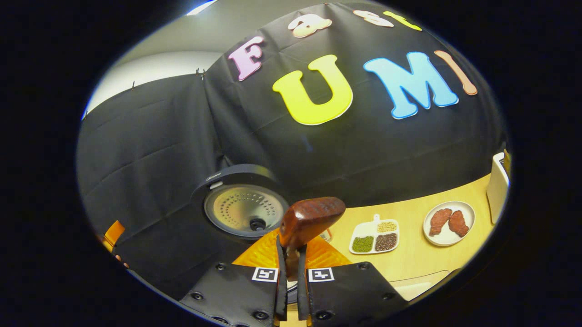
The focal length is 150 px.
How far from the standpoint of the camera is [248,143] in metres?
0.772

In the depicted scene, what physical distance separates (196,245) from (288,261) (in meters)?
1.080

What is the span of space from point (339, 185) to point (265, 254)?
604 mm

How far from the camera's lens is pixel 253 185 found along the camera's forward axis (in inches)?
10.92

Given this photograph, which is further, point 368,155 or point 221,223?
point 368,155

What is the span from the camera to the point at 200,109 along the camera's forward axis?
833mm

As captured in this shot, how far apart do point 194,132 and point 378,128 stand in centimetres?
117.5

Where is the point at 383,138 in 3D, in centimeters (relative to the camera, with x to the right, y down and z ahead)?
(34.8, -12.0, 47.2)

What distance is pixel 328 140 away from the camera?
1.947 ft

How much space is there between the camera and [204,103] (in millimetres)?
815

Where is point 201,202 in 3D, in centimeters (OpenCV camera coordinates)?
(-20.4, 9.3, 27.0)

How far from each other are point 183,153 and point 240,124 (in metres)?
0.510

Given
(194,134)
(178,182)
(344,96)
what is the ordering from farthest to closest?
1. (194,134)
2. (178,182)
3. (344,96)

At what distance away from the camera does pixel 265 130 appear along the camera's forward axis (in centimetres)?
71.2

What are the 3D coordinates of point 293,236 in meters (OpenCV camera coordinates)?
(0.001, 0.048, 0.078)

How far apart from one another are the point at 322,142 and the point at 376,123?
9.87 inches

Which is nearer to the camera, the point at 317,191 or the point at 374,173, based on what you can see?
the point at 374,173

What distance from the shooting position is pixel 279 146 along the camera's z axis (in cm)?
70.8

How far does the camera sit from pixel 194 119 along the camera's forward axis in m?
0.873

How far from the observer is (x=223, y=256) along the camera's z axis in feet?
2.624

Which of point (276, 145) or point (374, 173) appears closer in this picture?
point (374, 173)

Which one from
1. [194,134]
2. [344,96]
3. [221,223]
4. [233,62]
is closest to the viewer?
[221,223]

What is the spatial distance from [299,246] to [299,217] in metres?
0.043
